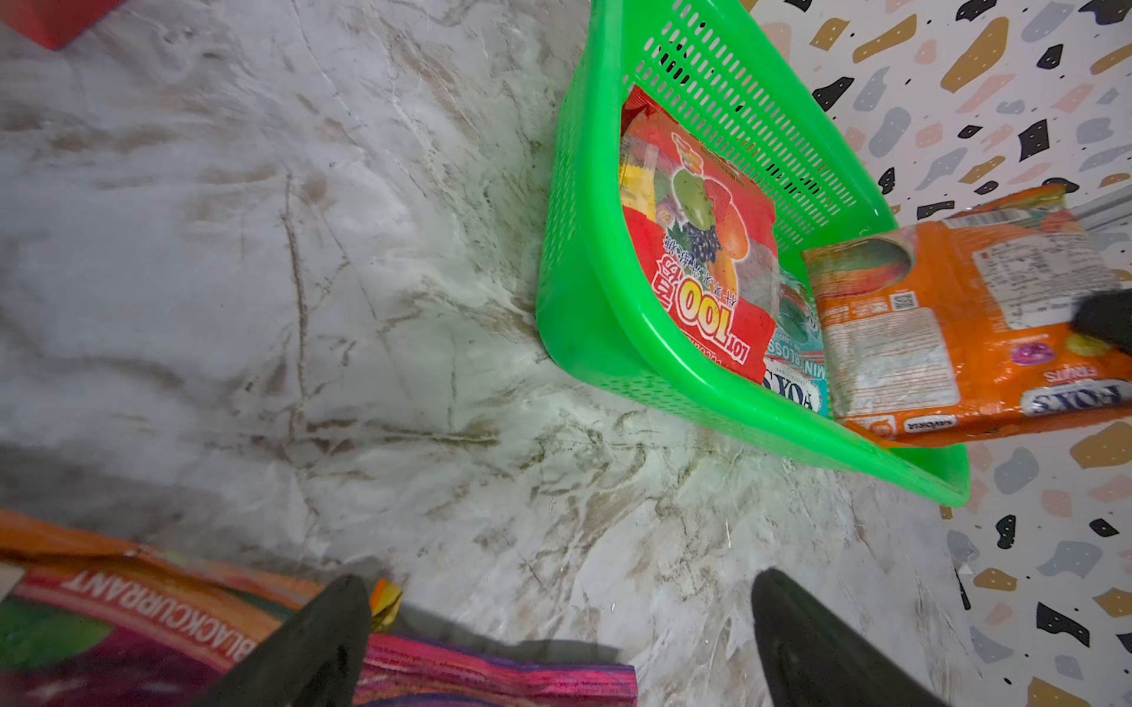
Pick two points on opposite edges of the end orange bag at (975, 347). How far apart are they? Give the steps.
Real size ≈ 13.5 cm
Edges: (952, 218), (991, 437)
Size in the image = √((991 − 952)² + (437 − 218)²) = 222 px
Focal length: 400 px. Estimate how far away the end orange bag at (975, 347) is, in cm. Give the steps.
Distance = focal length × real size / size in the image = 400 × 13.5 / 222 = 24.3 cm
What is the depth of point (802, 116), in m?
0.29
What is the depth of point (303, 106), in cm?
17.3
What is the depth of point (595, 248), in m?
0.12
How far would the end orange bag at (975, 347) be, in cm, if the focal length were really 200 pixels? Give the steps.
Distance = focal length × real size / size in the image = 200 × 13.5 / 222 = 12.2 cm
